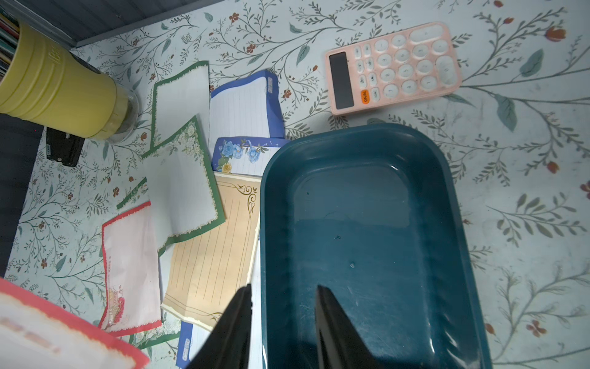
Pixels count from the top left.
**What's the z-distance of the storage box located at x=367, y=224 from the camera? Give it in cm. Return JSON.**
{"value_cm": 23.1}

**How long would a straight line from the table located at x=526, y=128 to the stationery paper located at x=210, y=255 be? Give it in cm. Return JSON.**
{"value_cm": 38.0}

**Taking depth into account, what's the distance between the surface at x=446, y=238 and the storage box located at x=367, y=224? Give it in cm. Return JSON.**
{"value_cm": 7.4}

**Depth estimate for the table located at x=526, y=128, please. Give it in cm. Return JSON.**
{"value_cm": 20.6}

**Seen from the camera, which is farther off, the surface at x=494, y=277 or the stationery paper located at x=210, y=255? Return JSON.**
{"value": "stationery paper located at x=210, y=255"}

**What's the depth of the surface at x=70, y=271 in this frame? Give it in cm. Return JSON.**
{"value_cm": 37.0}

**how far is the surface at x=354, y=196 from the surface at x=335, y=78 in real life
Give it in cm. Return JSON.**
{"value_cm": 14.0}

